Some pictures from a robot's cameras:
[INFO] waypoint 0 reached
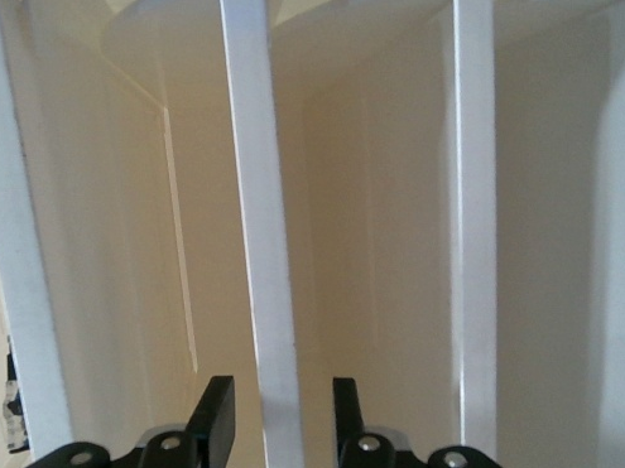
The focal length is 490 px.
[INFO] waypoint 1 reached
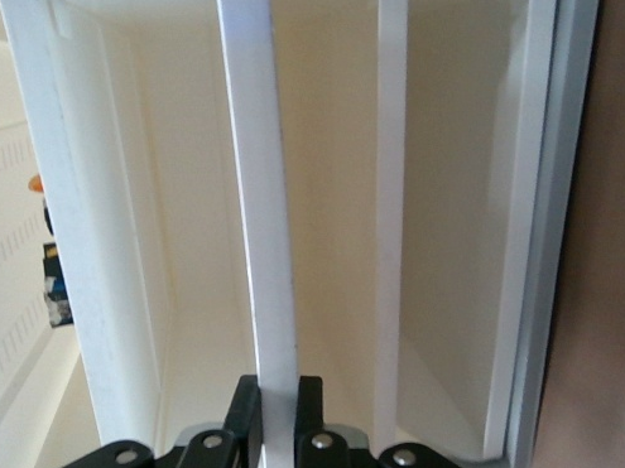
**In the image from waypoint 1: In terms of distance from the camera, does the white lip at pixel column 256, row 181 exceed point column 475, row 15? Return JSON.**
{"value": false}

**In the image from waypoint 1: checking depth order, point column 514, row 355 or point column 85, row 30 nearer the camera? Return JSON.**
{"value": "point column 85, row 30"}

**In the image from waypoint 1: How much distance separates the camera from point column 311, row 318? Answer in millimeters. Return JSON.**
{"value_mm": 413}

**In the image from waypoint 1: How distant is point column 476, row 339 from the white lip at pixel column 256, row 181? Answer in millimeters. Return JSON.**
{"value_mm": 202}

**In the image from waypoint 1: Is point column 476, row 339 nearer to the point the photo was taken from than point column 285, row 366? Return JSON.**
{"value": false}

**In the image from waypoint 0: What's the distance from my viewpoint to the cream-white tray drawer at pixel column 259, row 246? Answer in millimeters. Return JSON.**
{"value_mm": 135}

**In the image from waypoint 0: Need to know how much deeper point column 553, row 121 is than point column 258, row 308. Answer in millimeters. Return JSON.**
{"value_mm": 72}

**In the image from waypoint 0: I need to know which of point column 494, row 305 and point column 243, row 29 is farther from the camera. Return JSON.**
{"value": "point column 494, row 305"}

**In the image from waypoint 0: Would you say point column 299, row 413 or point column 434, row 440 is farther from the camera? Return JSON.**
{"value": "point column 434, row 440"}

